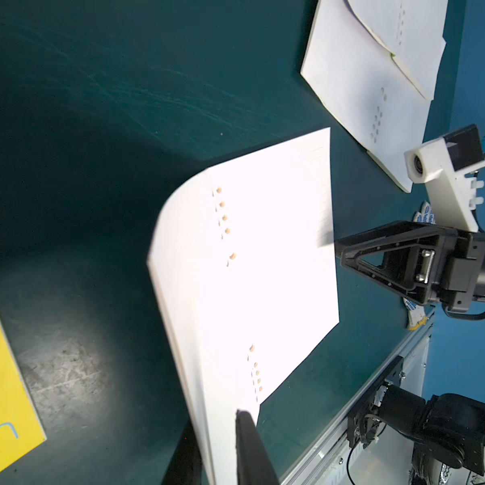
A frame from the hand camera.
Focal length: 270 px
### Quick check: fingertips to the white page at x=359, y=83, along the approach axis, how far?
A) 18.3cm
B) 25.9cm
B

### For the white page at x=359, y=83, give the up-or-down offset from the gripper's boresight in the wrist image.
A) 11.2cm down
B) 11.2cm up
B

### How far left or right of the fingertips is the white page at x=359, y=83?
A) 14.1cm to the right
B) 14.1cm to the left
A

